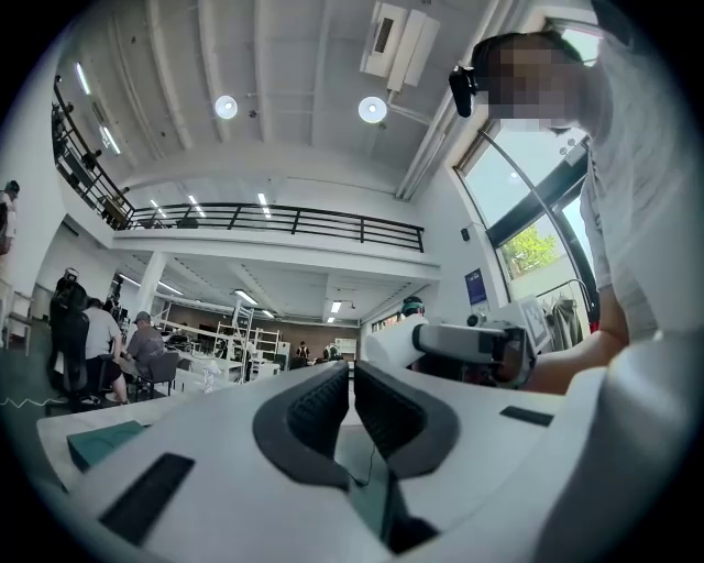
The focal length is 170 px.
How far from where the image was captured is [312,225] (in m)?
3.06

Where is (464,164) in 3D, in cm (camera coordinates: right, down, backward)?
(237.1, -237.3, -260.8)

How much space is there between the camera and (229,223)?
3.04 m

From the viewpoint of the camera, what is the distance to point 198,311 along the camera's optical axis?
20.202ft

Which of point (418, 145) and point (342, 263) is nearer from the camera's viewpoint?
point (342, 263)

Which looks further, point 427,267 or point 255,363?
point 255,363

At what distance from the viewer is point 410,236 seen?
136.18 inches

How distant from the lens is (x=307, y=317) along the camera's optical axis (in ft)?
24.30

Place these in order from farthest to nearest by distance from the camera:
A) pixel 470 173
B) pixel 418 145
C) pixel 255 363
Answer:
pixel 255 363
pixel 418 145
pixel 470 173

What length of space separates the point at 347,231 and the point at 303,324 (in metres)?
5.45

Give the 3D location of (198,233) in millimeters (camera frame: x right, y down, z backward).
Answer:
(-2700, -815, -2305)

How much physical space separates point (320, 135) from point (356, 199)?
6.957 feet

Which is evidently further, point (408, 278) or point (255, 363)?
point (255, 363)

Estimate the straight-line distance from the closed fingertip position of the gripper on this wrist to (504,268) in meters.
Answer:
2.79

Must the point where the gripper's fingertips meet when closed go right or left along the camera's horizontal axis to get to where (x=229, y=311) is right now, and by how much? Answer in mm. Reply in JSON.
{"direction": "left", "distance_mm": 1967}

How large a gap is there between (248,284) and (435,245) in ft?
14.28

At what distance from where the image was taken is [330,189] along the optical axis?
3.69 metres

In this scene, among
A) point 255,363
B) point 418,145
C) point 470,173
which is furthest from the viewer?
point 255,363

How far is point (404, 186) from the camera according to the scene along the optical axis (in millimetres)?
3592

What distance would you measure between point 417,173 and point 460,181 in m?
1.02

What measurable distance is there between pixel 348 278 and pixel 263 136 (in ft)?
15.45

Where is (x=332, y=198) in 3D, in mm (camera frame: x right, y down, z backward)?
(-388, -1857, -3579)

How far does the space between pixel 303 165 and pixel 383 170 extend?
2.17 meters

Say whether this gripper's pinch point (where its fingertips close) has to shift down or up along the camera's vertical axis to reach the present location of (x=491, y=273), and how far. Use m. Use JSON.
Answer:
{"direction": "up", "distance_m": 0.131}

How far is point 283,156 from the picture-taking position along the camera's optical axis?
374.5 centimetres

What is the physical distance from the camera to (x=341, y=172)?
3867 mm

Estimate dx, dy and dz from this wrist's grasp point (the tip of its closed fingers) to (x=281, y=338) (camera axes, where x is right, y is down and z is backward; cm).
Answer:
(-306.9, 258.7, -676.1)
